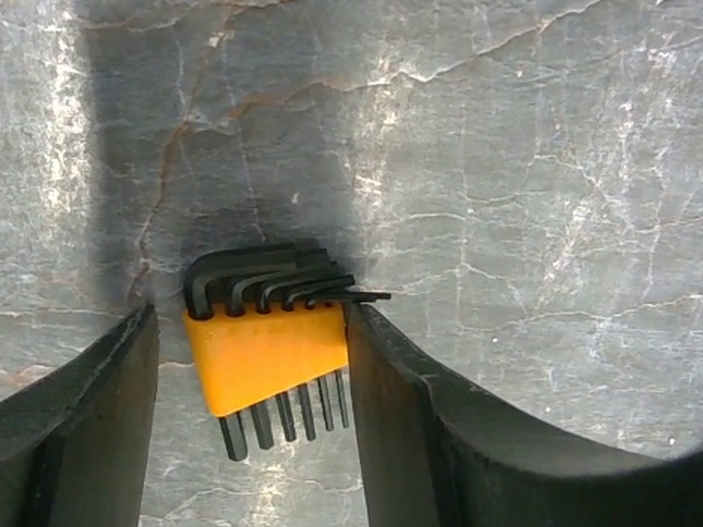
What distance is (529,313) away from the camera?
0.545 feet

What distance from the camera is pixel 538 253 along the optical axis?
157 millimetres

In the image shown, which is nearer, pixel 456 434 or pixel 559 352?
pixel 456 434

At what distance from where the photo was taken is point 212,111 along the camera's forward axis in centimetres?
12.5

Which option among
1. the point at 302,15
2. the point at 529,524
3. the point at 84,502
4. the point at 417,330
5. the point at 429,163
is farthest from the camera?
the point at 417,330

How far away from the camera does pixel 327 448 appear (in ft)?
0.584

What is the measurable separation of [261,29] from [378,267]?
0.059 m

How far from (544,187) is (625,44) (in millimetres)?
32

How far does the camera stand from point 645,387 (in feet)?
0.612

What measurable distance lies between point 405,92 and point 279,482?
112 mm

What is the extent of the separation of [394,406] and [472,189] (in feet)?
0.205

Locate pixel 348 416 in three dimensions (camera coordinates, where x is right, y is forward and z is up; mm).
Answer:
(-1, 173, -40)

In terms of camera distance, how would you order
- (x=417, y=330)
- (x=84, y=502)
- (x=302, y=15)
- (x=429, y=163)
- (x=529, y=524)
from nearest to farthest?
(x=529, y=524) < (x=84, y=502) < (x=302, y=15) < (x=429, y=163) < (x=417, y=330)

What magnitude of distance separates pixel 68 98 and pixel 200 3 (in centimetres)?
3.1

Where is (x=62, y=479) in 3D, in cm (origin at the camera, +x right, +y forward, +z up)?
(-3.2, 6.9, -2.4)

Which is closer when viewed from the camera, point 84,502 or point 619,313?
point 84,502

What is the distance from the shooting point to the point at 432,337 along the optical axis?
16.4 cm

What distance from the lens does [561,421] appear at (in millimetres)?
188

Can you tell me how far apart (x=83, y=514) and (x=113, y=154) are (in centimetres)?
7.3

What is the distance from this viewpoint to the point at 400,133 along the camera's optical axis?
0.135 meters

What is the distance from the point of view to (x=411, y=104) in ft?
0.434

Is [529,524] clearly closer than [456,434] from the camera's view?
Yes

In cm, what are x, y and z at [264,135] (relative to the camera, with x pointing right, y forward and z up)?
(-1.8, 13.0, 2.6)
